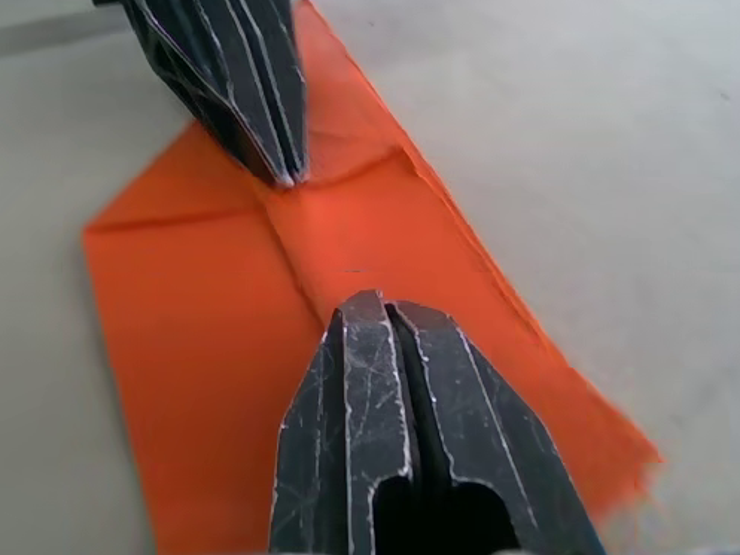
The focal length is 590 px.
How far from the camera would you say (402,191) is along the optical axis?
0.125 metres

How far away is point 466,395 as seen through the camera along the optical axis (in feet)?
0.227

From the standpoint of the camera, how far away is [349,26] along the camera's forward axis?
0.158 metres

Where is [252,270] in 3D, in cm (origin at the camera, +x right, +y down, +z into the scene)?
(-2.2, -0.1, 11.0)

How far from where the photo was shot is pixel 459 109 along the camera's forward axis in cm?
14.2

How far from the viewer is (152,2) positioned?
111mm

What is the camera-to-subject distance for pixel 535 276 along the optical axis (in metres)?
0.116

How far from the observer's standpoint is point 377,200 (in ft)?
0.402

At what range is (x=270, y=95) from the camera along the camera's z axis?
0.116 m

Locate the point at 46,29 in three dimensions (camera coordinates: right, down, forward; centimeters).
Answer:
(-8.3, -6.4, 14.2)

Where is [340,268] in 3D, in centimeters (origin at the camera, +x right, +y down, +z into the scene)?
(-0.6, -0.2, 11.1)

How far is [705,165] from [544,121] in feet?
0.130

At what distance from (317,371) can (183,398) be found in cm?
3.0

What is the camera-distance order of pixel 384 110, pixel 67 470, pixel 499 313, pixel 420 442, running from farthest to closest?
pixel 384 110 > pixel 499 313 > pixel 67 470 > pixel 420 442

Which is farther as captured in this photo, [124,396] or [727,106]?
[727,106]

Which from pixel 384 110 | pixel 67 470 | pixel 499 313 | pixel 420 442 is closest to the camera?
pixel 420 442

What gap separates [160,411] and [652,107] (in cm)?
13.8

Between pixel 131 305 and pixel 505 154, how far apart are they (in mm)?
87

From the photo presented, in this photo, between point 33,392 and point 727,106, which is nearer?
point 33,392

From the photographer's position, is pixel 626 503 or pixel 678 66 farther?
pixel 678 66

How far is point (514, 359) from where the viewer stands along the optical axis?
103 millimetres

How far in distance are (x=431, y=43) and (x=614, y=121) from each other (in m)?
0.052

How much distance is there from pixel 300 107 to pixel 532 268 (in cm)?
5.7
